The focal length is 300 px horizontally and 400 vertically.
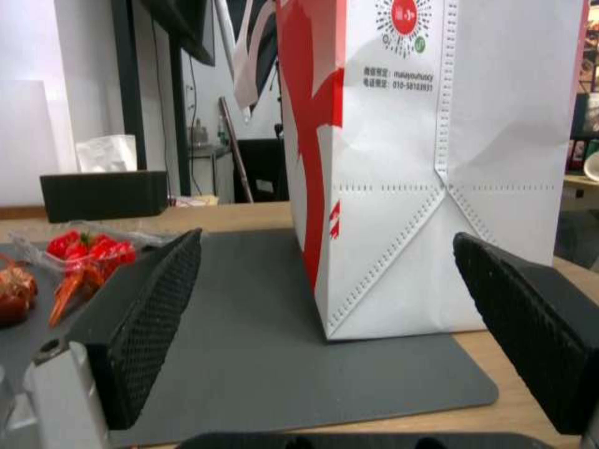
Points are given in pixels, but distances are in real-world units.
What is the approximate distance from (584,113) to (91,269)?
1459 millimetres

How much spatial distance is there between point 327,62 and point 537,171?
0.566 ft

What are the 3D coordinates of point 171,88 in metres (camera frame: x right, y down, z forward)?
(-0.525, -0.420, 1.237)

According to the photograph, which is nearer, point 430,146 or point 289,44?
point 430,146

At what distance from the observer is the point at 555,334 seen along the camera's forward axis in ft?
0.247

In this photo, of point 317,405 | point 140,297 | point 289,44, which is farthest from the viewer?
point 289,44

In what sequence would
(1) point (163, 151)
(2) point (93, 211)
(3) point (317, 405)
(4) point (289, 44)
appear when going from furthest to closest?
(1) point (163, 151) → (2) point (93, 211) → (4) point (289, 44) → (3) point (317, 405)

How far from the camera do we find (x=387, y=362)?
225 millimetres

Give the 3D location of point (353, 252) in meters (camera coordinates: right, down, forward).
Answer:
(0.042, 0.016, 0.232)

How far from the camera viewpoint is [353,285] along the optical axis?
236mm

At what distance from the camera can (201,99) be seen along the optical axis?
98.22 inches

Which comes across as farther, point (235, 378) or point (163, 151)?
point (163, 151)

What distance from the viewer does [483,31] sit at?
216mm

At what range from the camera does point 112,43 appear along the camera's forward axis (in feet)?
2.977

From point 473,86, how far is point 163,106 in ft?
3.803

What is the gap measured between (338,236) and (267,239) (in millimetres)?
297

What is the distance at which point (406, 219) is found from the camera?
231mm

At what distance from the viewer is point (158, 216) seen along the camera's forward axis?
0.689 metres

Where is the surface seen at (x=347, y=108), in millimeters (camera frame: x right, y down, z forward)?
(35, -63, 217)

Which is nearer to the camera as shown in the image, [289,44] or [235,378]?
[235,378]

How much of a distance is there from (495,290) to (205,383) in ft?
0.629

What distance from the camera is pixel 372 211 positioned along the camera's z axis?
229 mm

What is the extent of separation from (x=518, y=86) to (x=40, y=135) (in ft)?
2.891
